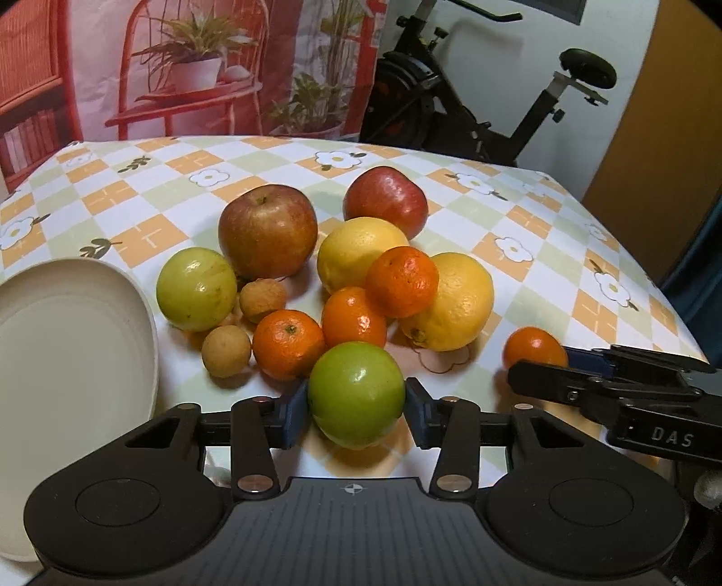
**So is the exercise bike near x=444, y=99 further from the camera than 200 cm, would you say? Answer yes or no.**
no

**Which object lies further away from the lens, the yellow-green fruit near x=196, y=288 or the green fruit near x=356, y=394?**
yellow-green fruit

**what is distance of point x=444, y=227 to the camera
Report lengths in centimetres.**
31.2

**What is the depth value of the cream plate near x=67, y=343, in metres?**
0.155

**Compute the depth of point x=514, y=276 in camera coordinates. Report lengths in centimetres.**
27.9

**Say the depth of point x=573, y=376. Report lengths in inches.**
5.4

